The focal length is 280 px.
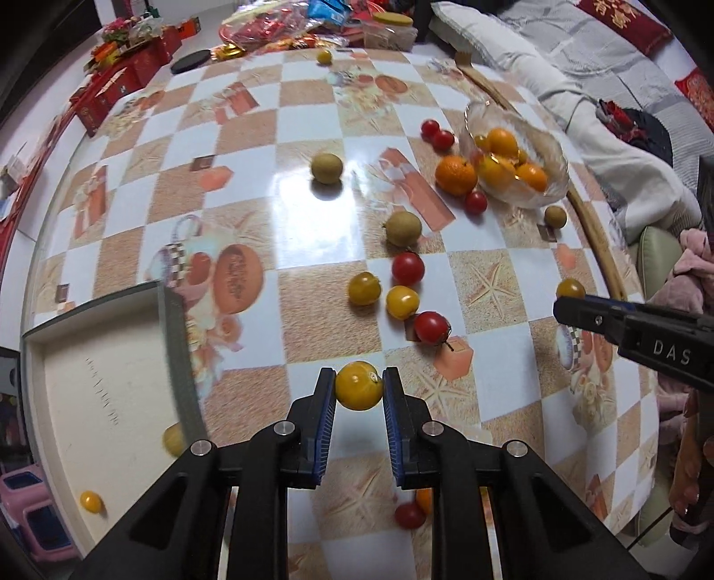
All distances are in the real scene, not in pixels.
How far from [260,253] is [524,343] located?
0.214 meters

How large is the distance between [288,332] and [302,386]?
37mm

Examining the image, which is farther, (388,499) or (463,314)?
(463,314)

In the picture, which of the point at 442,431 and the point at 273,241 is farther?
the point at 273,241

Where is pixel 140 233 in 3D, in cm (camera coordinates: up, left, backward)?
(6.3, 19.6, -18.2)

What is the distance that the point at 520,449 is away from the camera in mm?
60

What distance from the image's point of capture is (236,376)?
0.536 feet

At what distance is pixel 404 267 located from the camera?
178 mm

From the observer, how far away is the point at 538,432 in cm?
17.2

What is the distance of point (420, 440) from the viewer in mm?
73

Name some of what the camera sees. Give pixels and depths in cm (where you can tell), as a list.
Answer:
- yellow cherry tomato (358, 385): 10.7 cm
- checked tablecloth (313, 312): 18.0 cm
- shallow white tray (89, 379)
- small yellow tomato (90, 500)

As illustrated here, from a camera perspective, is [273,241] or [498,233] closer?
[273,241]

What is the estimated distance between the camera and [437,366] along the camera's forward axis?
0.179 metres

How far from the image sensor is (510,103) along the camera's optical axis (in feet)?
0.925

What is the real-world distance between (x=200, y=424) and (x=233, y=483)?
0.111m

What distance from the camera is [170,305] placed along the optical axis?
0.144 m

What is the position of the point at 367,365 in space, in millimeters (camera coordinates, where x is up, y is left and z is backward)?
(-26, -3, -115)

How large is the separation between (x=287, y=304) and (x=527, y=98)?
0.495 m
